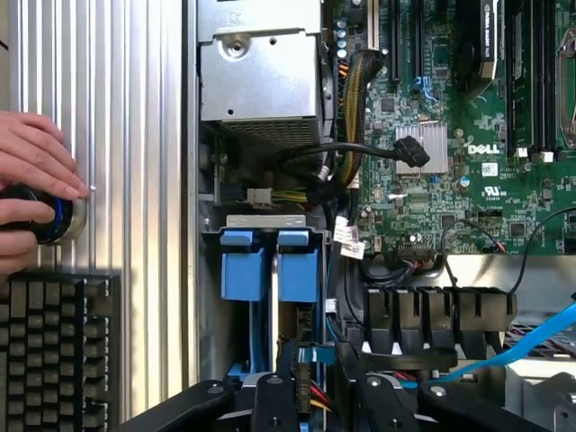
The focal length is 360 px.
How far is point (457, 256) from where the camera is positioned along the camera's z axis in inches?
12.94

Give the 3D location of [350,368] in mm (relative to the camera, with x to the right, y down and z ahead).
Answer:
(20, 47, 111)

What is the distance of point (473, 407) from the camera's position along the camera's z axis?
89mm

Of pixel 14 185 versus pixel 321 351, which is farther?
pixel 14 185

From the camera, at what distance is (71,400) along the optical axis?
0.34 metres

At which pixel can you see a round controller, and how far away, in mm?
(54, 221), 356 mm

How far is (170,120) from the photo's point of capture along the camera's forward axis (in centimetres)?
37.4

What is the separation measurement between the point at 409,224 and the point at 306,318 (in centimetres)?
16.6

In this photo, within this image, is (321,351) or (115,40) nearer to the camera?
(321,351)

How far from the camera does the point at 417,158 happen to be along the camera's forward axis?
0.25m

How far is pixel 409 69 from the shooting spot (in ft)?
1.05

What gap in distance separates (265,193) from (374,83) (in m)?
0.16

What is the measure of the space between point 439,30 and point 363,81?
135mm

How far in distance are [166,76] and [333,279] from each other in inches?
11.03

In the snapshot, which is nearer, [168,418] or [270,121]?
[168,418]

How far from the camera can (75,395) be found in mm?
345

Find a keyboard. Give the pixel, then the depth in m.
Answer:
(58, 351), 0.346 m

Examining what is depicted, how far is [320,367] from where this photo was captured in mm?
198

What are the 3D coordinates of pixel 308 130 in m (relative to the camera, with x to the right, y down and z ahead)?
(0.013, -0.053, 0.212)
